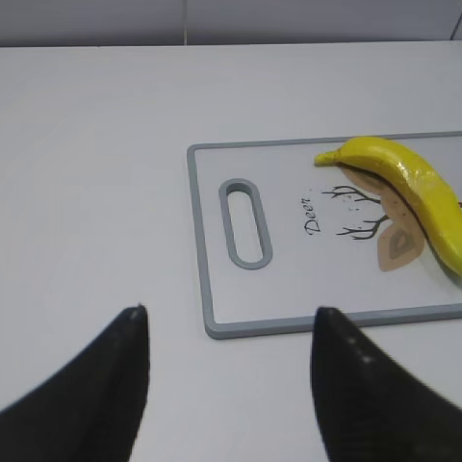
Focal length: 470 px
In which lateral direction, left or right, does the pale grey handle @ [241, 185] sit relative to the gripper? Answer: I'd say right.
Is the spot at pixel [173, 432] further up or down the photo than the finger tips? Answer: In the photo, the spot at pixel [173, 432] appears further down.
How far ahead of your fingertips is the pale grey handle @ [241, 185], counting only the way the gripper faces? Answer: The pale grey handle @ [241, 185]: 36.6 cm.
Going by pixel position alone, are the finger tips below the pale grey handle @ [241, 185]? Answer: Yes.
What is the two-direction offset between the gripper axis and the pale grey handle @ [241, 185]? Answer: Go 1.7 cm to the right and 6.6 cm down.
